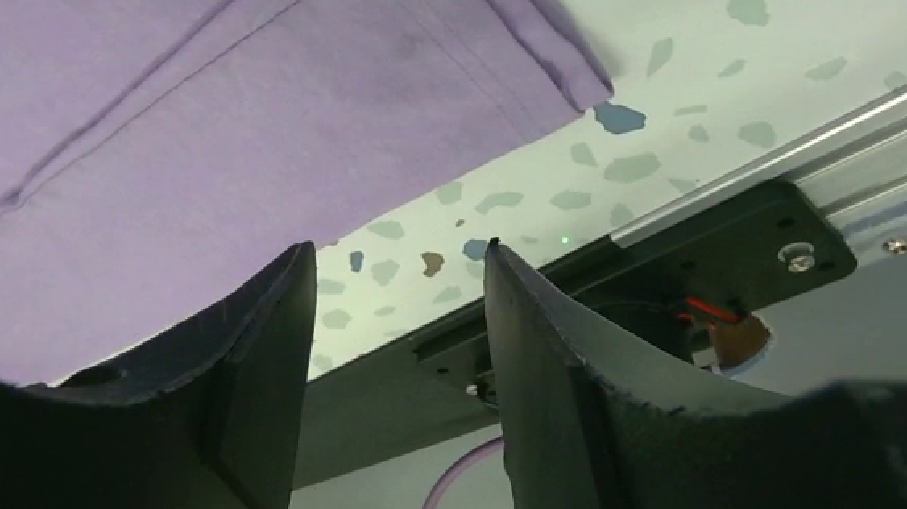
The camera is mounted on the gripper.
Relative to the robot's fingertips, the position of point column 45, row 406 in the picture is lower.
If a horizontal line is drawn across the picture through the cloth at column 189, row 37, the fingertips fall below it.
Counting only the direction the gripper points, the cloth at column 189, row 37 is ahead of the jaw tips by 7.7 centimeters.
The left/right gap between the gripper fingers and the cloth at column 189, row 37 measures 6.6 centimeters to the left.
